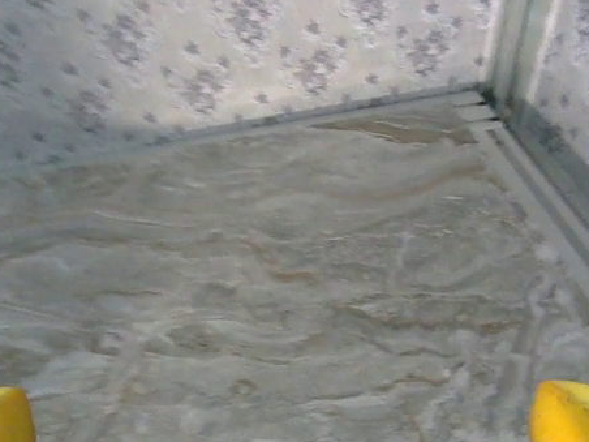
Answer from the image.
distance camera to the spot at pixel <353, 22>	0.481 m
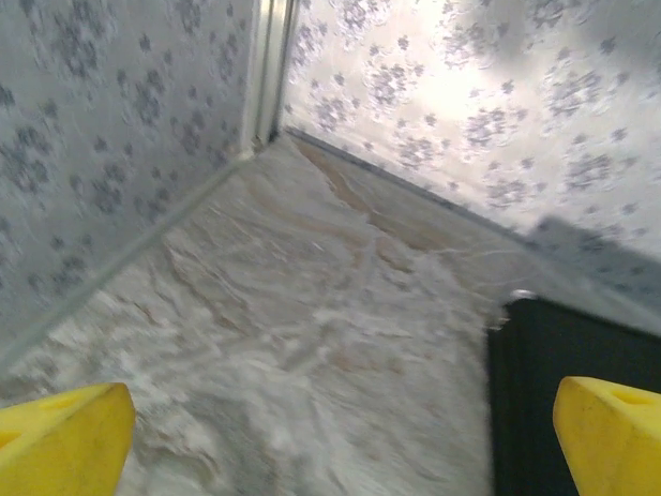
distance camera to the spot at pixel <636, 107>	0.384 m
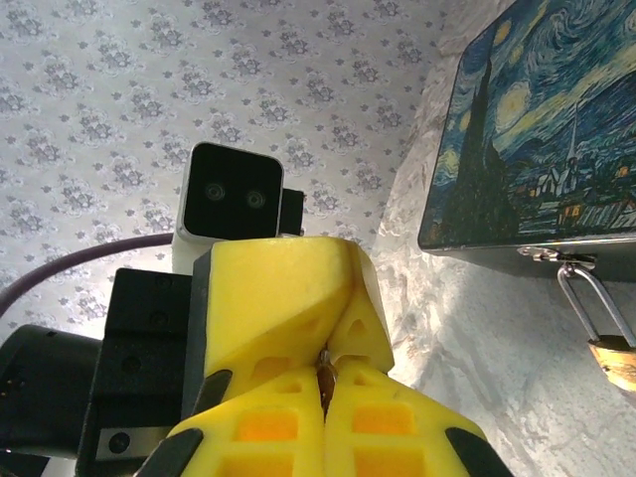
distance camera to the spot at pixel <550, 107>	0.201 m
